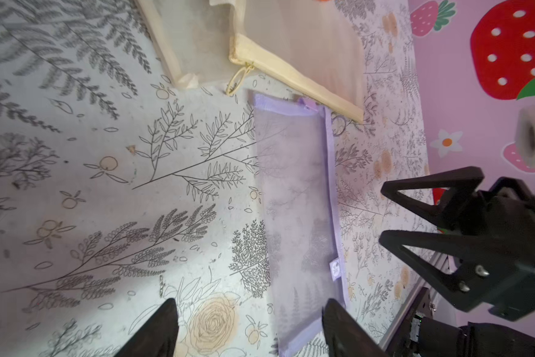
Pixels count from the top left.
distance gripper fingertips→the floral-printed table cover located at [115, 196]?
100 millimeters
how far up or down should you move the gripper, in its own frame, to line up on the lilac pouch located at [292, 126]?
up 47 millimeters
What direction, left or right, puts the gripper in line with the lilac pouch located at [292, 126]?
right
How far is the lilac pouch located at [292, 126] beyond where the jaws currently end, along the gripper axis?
156 millimeters
